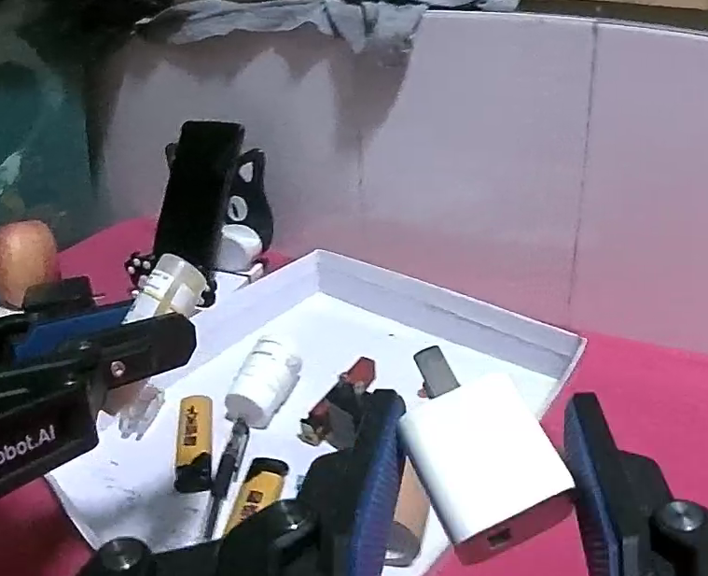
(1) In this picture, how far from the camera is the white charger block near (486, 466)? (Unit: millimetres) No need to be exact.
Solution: 99
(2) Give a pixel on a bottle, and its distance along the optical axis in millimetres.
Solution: (169, 284), 201 mm
